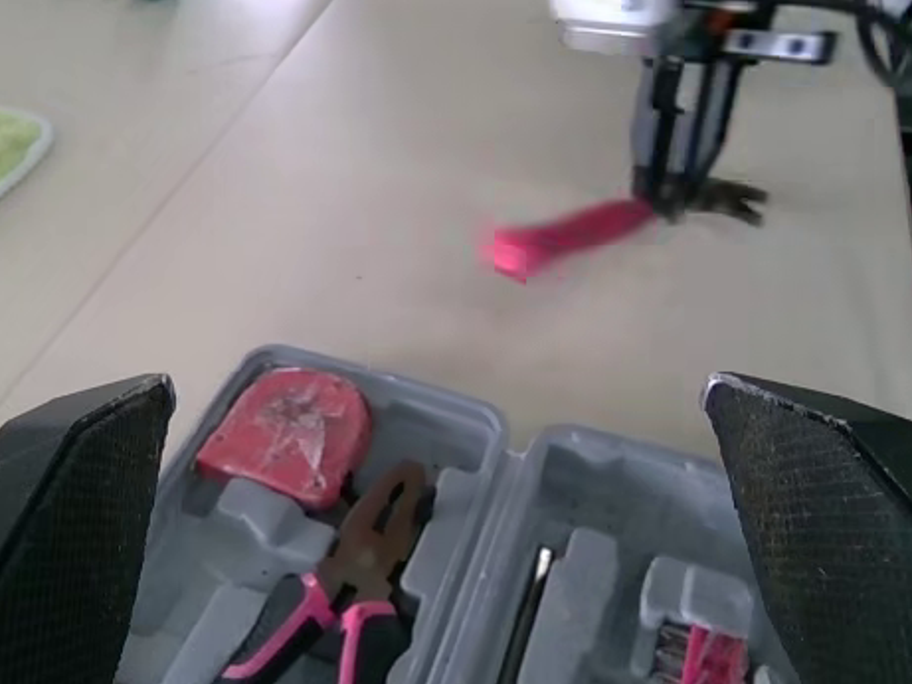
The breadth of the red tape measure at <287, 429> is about 6 centimetres.
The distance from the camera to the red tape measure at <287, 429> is 31 centimetres.
